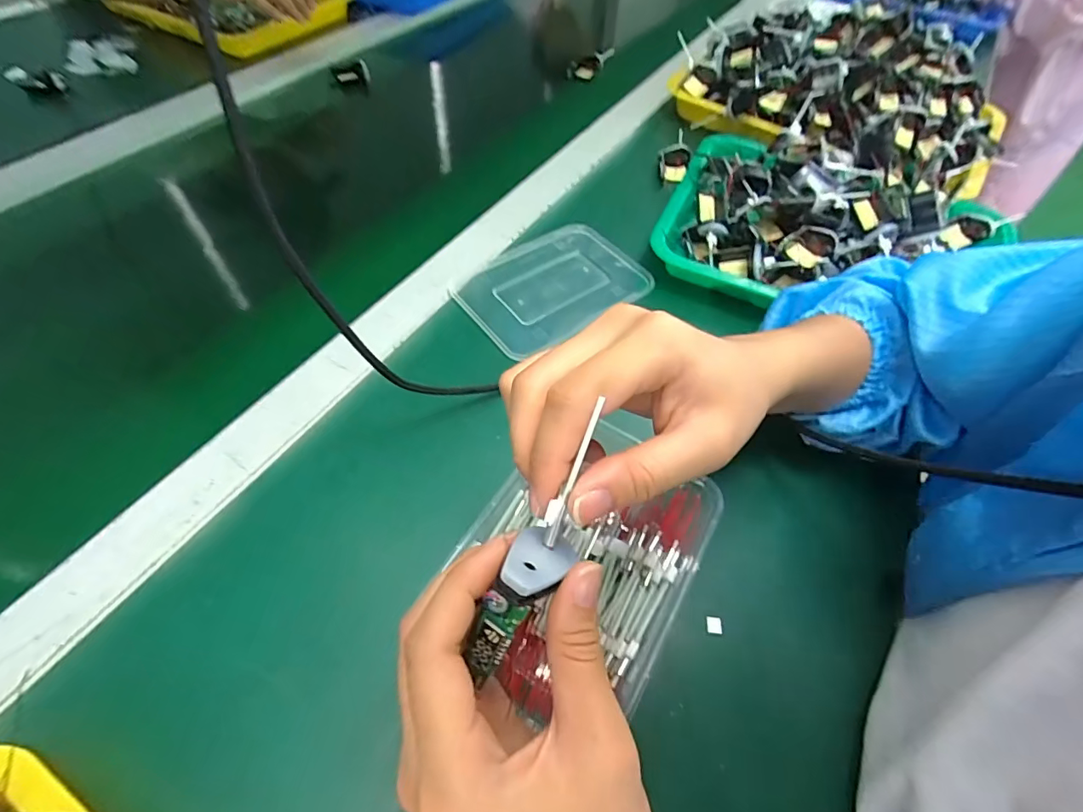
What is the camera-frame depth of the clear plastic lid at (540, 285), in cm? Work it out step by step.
Edge pixels: (480, 328), (621, 251)
Actual size across the line of sight ≈ 14.9 cm
Size in the image = √((621 − 480)² + (328 − 251)²) = 161 px
Focal length ≈ 490 px
Distance = focal length × actual size / size in the image = 490 × 14.9 / 161 = 45.3 cm
